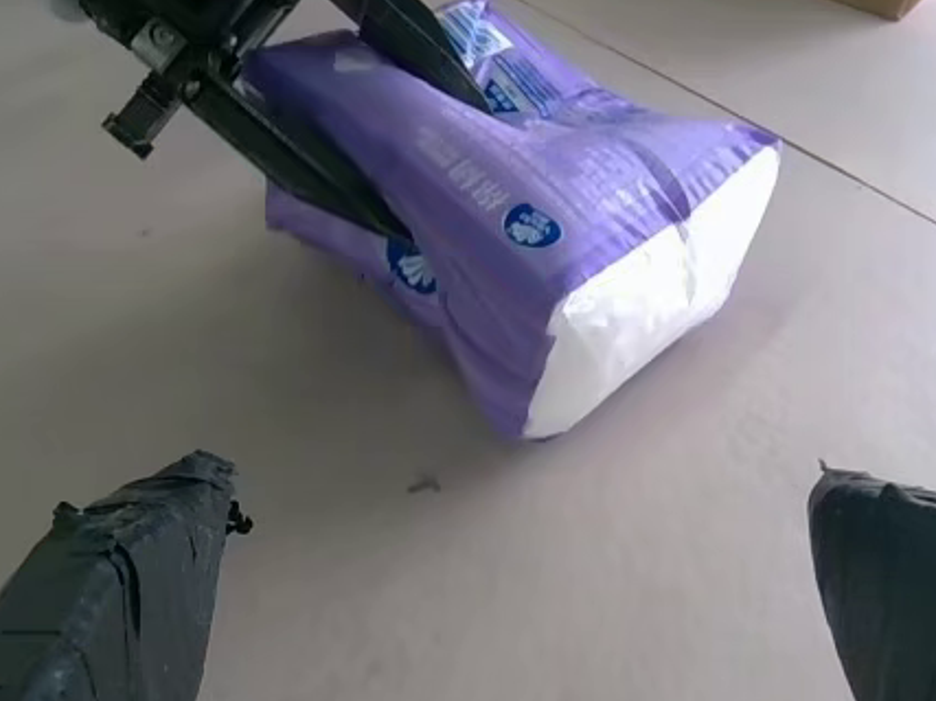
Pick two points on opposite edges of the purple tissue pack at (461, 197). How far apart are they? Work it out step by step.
Physical span ≈ 12.2 cm
Edge pixels: (267, 102), (706, 318)
Apparent span = √((706 − 267)² + (318 − 102)²) = 489 px
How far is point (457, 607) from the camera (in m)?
0.198
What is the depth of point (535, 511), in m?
0.214
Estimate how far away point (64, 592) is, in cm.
6.6
